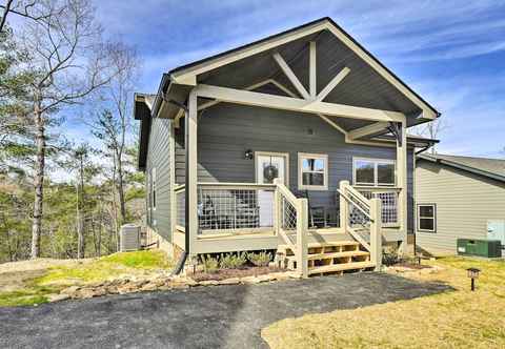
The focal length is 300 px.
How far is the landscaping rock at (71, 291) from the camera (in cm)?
438.7
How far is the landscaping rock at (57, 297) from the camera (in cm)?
410.9
